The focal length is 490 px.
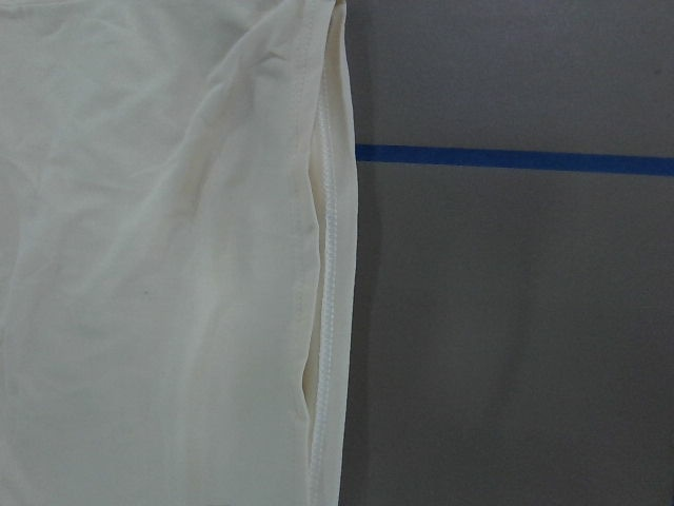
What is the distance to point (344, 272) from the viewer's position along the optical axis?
0.290 meters

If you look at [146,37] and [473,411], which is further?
[146,37]

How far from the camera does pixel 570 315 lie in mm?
275

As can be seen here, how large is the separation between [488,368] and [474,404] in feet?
0.073

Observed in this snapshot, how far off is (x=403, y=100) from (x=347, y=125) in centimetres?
3.6

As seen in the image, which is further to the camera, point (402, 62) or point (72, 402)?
point (72, 402)

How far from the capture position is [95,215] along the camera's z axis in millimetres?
312

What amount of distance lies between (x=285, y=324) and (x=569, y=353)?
6.45 inches

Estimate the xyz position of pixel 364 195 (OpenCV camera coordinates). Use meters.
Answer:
(0.016, -0.033, 0.291)

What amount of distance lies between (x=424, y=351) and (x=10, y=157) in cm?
29.8

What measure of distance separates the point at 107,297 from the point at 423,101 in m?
0.230

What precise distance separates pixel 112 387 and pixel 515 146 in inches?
11.18

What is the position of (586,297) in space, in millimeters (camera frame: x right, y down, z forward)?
(139, 26, 274)

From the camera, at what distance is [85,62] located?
0.311 meters

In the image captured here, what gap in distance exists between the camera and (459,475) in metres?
0.283

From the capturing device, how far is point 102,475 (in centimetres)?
30.7

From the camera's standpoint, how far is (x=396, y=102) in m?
0.287

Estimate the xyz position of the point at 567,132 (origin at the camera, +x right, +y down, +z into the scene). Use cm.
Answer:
(12.9, -6.7, 27.4)

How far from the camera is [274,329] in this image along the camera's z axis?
0.967ft

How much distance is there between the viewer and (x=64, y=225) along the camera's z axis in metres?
0.312

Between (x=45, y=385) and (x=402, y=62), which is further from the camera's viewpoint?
(x=45, y=385)
